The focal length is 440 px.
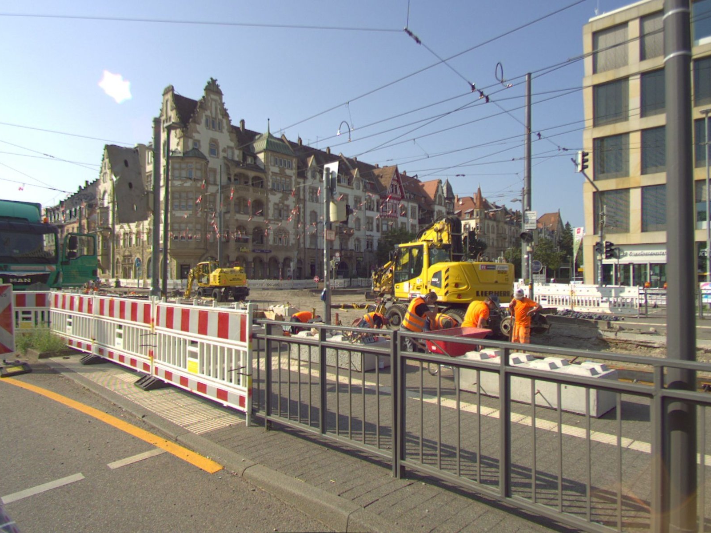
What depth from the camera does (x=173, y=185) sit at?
50970 mm

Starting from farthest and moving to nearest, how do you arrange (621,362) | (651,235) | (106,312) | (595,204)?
(595,204) → (651,235) → (621,362) → (106,312)

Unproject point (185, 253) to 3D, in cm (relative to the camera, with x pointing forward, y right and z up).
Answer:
(5110, -2023, 150)

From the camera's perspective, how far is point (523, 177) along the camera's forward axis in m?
27.5

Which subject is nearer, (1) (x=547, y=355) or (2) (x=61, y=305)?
(2) (x=61, y=305)

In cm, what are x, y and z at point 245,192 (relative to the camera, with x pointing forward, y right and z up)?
(5542, -1413, 910)

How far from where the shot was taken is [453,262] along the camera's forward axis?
45.0 feet

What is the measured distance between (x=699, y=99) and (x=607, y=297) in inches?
642

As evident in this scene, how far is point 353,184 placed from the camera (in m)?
74.7

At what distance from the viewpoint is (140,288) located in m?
52.3

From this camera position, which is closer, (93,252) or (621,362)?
(621,362)

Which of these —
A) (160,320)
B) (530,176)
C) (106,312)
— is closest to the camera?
(160,320)

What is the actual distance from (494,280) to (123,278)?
2475 inches

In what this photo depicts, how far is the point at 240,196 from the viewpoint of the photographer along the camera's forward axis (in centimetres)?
5504

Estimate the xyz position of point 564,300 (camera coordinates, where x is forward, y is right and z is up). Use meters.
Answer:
(17.54, 7.88, -1.25)

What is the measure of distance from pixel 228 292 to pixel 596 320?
24651 millimetres

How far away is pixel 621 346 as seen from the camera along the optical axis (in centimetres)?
1270

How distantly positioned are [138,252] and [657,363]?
198 feet

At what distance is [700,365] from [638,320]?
4.86 m

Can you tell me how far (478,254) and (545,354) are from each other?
10.3ft

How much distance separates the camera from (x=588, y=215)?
3277 centimetres

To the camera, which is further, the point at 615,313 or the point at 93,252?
the point at 615,313

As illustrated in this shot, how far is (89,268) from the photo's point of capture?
12804 mm
